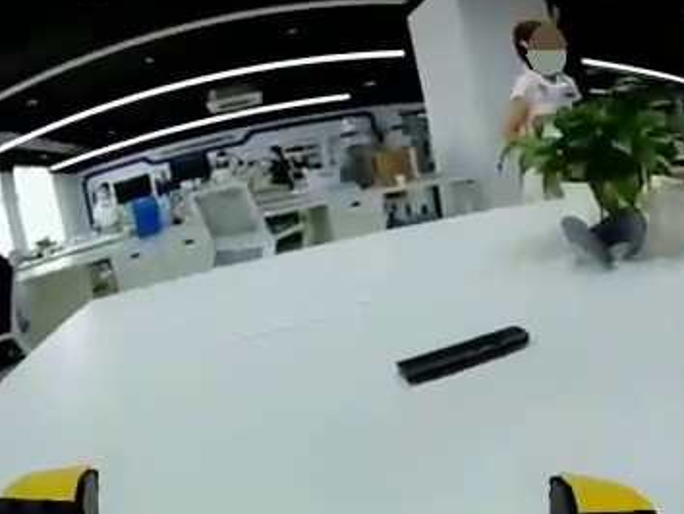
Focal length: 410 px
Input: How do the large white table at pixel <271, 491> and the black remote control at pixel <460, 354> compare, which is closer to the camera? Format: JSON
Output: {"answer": "large white table"}
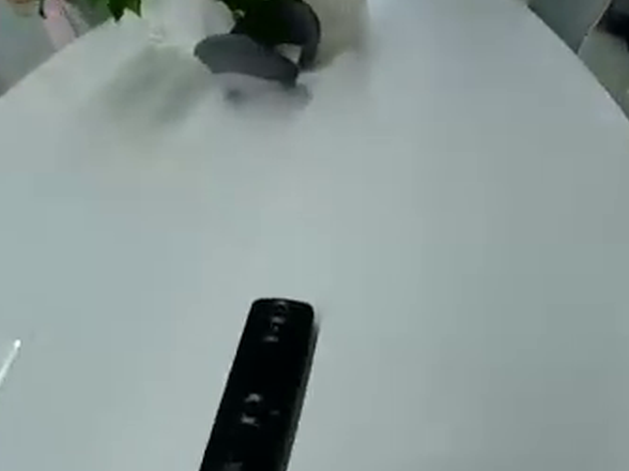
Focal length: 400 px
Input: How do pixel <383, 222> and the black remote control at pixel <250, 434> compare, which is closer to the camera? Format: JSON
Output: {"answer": "black remote control at pixel <250, 434>"}
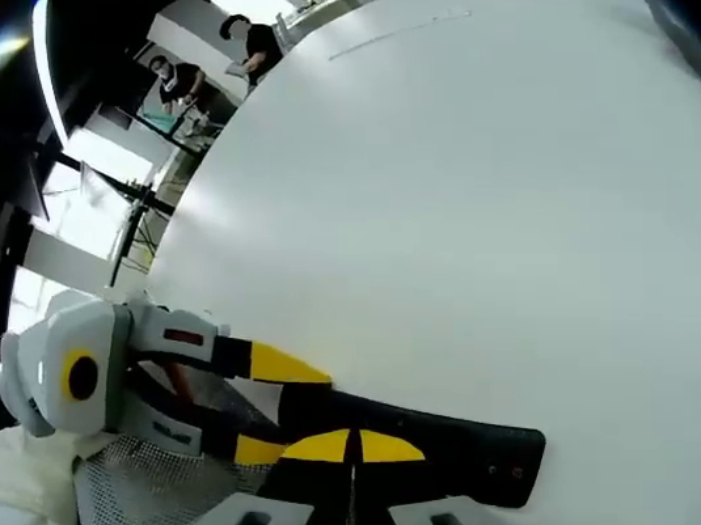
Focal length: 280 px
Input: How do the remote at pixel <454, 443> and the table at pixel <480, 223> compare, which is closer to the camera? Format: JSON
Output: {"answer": "remote"}
